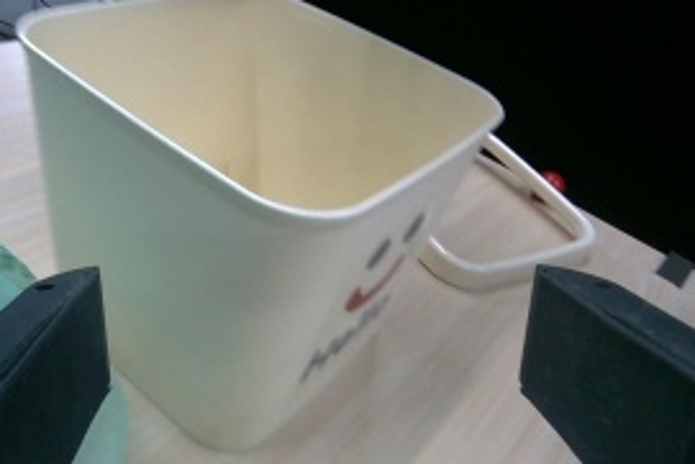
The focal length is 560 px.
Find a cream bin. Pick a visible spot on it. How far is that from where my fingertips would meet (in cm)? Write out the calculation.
Where the fingertips would meet: at (319, 293), depth ≈ 11.4 cm
Cream bin: at (267, 206), depth ≈ 15.2 cm
Ahead = object depth - fingertip depth = 15.2 - 11.4 = 3.8 cm
Right of the fingertips ≈ -1.1 cm
Down from the fingertips ≈ -2.1 cm
Straight-line distance = sqrt(ahead^2 + right^2 + down^2) = sqrt(3.8^2 + (-1.1)^2 + (-2.1)^2) = 4.5 cm
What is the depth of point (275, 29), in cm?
30.3
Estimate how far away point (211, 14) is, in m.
0.28
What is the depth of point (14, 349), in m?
0.07
